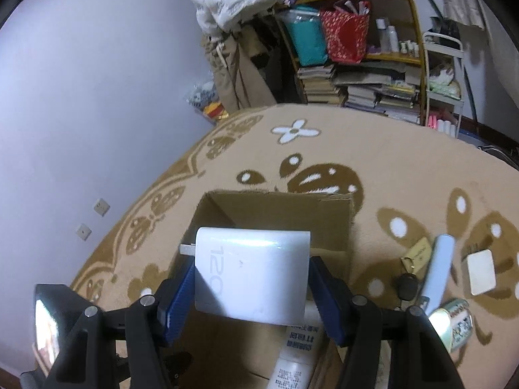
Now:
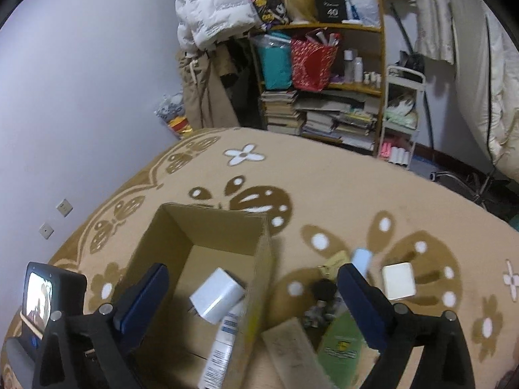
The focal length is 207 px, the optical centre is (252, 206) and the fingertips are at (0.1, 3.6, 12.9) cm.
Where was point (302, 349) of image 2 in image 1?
[384, 364]
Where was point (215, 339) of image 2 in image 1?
[279, 356]
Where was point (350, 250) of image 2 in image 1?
[431, 236]
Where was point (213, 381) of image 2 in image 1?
out of view
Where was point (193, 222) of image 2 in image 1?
[247, 211]
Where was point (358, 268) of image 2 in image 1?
[443, 258]
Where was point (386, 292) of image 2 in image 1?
[470, 286]
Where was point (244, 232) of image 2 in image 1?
[319, 220]
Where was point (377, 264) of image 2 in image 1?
[458, 252]
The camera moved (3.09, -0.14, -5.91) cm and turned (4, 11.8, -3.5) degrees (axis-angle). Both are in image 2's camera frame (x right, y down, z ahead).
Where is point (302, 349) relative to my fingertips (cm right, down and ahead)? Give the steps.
Match in image 1: (384, 364)
Lens distortion: too large to triangulate
Depth ≈ 19.0 cm
Right of the camera ≈ 5.7 cm
Down from the camera ≈ 16.4 cm
From the fingertips = (right, down, depth) − fingertips = (5.7, 16.4, 19.0) − (0.1, 3.6, 12.9) = (5.6, 12.8, 6.1) cm
If I closed now, would that point be between the fingertips? no
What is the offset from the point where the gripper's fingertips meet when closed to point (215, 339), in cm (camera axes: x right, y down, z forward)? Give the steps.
Match in image 1: (279, 356)
Lens distortion: too large to triangulate
Depth ≈ 21.3 cm
Right of the camera ≈ -4.6 cm
Down from the camera ≈ 16.3 cm
From the fingertips = (right, down, depth) − fingertips = (-4.6, 16.3, 21.3) − (0.1, 3.6, 12.9) = (-4.7, 12.7, 8.4) cm
If I closed now, would that point be between the fingertips? no
